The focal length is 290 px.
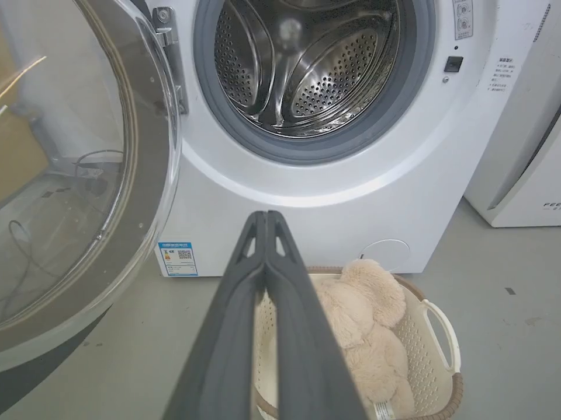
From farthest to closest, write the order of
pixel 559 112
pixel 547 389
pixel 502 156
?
pixel 502 156 > pixel 559 112 > pixel 547 389

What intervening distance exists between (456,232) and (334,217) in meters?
0.511

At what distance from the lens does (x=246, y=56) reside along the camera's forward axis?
726mm

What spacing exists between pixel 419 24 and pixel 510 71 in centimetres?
15.5

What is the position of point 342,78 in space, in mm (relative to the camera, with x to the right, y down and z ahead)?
(154, -334, 717)

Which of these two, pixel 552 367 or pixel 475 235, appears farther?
pixel 475 235

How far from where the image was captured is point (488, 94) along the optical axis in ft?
1.393

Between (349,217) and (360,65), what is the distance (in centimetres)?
39.3

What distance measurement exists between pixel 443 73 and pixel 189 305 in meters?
0.647

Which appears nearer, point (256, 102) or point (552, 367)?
point (552, 367)

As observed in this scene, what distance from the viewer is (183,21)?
14.44 inches

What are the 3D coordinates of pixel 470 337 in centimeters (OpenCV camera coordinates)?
(39.2, 26.6, 59.8)

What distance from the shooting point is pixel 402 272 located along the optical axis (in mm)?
682

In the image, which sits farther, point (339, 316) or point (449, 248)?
point (449, 248)

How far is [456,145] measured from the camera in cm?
47.6

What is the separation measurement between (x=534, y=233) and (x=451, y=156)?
0.612 meters

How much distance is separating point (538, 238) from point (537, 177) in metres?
0.220

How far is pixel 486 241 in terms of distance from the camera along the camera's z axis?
825mm

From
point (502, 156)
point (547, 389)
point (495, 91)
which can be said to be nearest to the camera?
point (495, 91)

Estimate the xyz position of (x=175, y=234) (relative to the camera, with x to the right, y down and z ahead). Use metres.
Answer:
(-0.215, 0.051, 0.573)

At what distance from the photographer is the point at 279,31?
2.260ft

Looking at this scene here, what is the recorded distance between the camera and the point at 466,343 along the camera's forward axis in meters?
0.586

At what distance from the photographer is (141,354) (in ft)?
1.793
